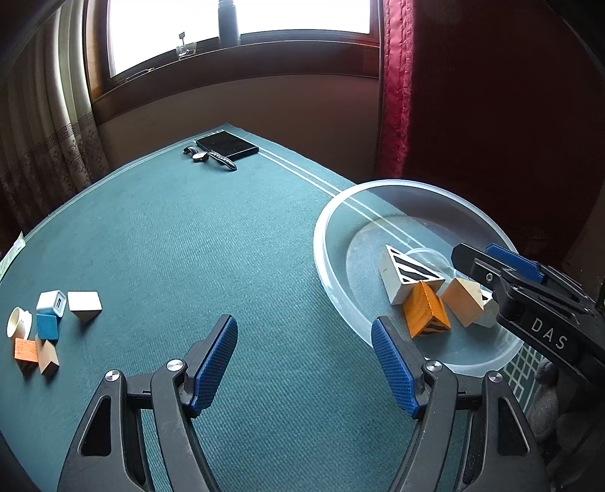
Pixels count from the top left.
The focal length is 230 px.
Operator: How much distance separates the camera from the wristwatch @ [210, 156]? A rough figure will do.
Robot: Roughly 35 centimeters.
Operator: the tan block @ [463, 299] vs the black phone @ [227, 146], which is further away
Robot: The black phone.
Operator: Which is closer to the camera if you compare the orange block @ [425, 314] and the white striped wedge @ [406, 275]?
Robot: The orange block.
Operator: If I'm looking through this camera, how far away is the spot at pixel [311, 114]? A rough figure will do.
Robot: Roughly 62 centimeters.
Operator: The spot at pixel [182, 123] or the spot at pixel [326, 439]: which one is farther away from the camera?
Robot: The spot at pixel [182, 123].
